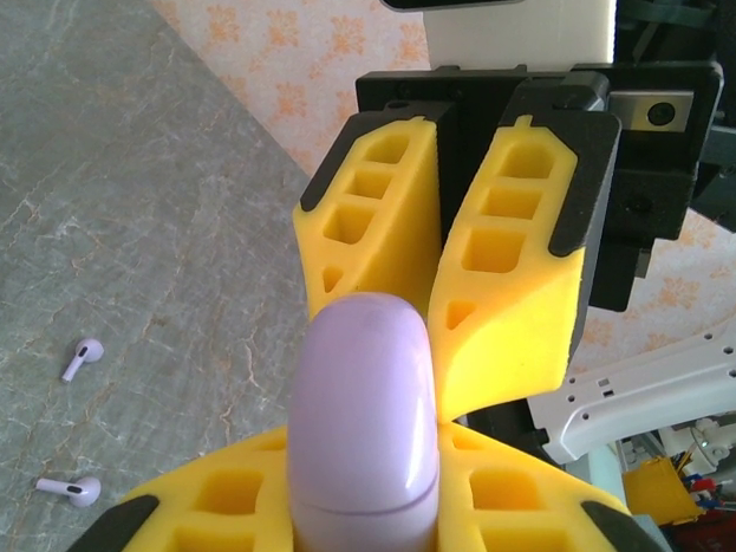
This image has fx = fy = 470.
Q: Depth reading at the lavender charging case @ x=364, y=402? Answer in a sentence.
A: The lavender charging case @ x=364, y=402 sits about 0.060 m away.
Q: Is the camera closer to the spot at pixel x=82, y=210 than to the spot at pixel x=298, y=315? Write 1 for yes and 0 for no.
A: 1
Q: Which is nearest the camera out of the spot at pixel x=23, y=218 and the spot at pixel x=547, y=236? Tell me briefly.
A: Looks like the spot at pixel x=547, y=236.
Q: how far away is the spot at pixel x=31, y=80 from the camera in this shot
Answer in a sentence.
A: I'd estimate 0.402 m.
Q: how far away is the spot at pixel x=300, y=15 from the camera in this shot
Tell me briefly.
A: Maybe 0.623 m.
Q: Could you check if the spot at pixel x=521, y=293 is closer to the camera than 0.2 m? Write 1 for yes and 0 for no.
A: 1
